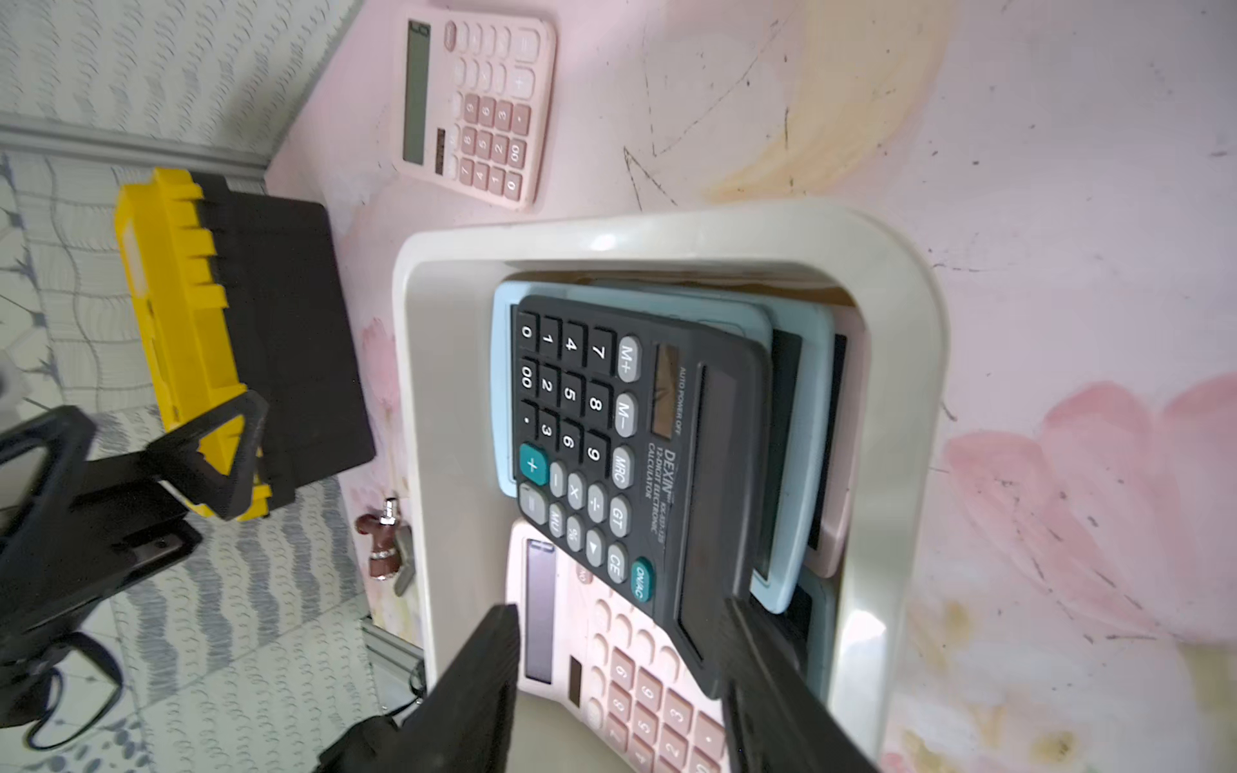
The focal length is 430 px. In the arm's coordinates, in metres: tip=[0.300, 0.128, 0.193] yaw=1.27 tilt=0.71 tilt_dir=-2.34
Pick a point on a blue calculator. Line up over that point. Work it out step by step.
Blue calculator: at (816, 440)
Where the gripper would land: (726, 518)
Error right in the picture ≈ 0.018 m
Error up in the picture ≈ 0.020 m
Picture right, in the arm's axes = (cos(yaw), sin(yaw)) = (cos(1.27), sin(1.27)) = (0.296, 0.955)
Picture up, in the arm's axes = (-sin(yaw), cos(yaw)) = (-0.955, 0.296)
Move = error right × picture right + error up × picture up = 0.018 × (0.296, 0.955) + 0.020 × (-0.955, 0.296) = (-0.014, 0.023) m
Goal = tip + move = (0.300, 0.128) + (-0.014, 0.023) = (0.286, 0.151) m
Distance to move = √((-0.014)² + 0.023²) = 0.027 m
Lined up already (within 0.02 m)? 0.027 ≥ 0.02, so no
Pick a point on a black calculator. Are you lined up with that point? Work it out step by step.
Black calculator: at (602, 429)
Where the gripper would land: (726, 518)
Error right in the picture ≈ -0.064 m
Error up in the picture ≈ 0.015 m
Picture right, in the arm's axes = (cos(yaw), sin(yaw)) = (cos(1.27), sin(1.27)) = (0.296, 0.955)
Picture up, in the arm's axes = (-sin(yaw), cos(yaw)) = (-0.955, 0.296)
Move = error right × picture right + error up × picture up = -0.064 × (0.296, 0.955) + 0.015 × (-0.955, 0.296) = (-0.033, -0.057) m
Goal = tip + move = (0.300, 0.128) + (-0.033, -0.057) = (0.267, 0.071) m
Distance to move = √((-0.033)² + (-0.057)²) = 0.066 m
Lined up (within 0.02 m)? 0.066 ≥ 0.02, so no
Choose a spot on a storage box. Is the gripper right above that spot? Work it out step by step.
Storage box: at (668, 232)
Where the gripper would land: (726, 518)
Error right in the picture ≈ -0.010 m
Error up in the picture ≈ 0.083 m
Picture right, in the arm's axes = (cos(yaw), sin(yaw)) = (cos(1.27), sin(1.27)) = (0.296, 0.955)
Picture up, in the arm's axes = (-sin(yaw), cos(yaw)) = (-0.955, 0.296)
Move = error right × picture right + error up × picture up = -0.010 × (0.296, 0.955) + 0.083 × (-0.955, 0.296) = (-0.082, 0.015) m
Goal = tip + move = (0.300, 0.128) + (-0.082, 0.015) = (0.218, 0.143) m
Distance to move = √((-0.082)² + 0.015²) = 0.083 m
Lined up (within 0.02 m)? 0.083 ≥ 0.02, so no
